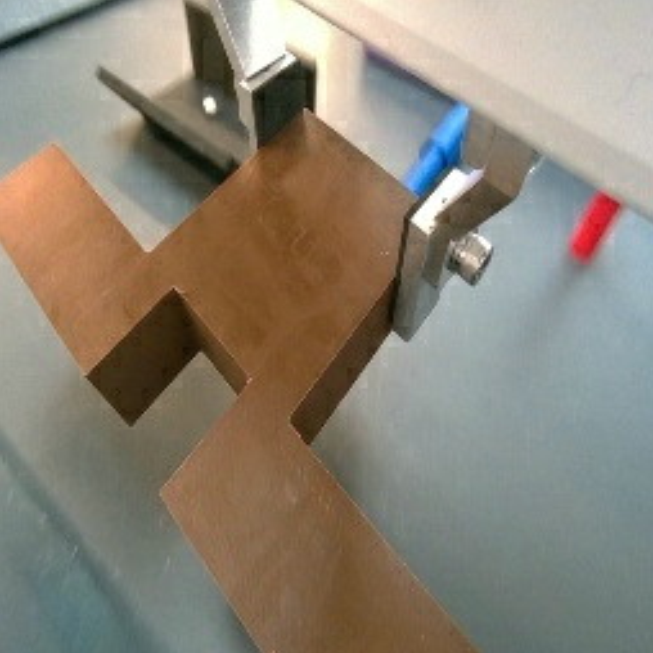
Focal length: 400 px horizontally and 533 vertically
**Which of the spot at pixel column 605, row 304 and the spot at pixel column 152, row 592 is at the front, depth-wise? Answer in JSON.**
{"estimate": "spot at pixel column 152, row 592"}

**Tell me how far it is between the spot at pixel column 70, row 178 and the spot at pixel column 605, row 304. [centimetres] Answer in JSON.**
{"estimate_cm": 28.0}

**Looking at this photo, what's the depth of the spot at pixel column 170, row 52 (centimetres)? Answer in JSON.**
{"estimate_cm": 35.4}

